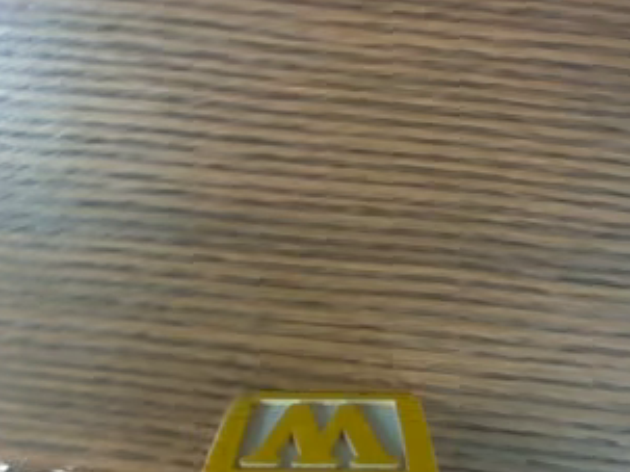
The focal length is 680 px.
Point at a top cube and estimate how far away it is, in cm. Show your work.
Pixel: (329, 448)
Edges: (211, 451), (433, 451)
Span in pixels = 433 − 211 = 222 px
Real span ≈ 3.0 cm
Depth = focal length × real span ÷ span in pixels = 680 × 3.0 ÷ 222 = 9.2 cm
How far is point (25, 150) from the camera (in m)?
0.102
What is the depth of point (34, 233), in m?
0.106
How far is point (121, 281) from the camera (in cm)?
10.7
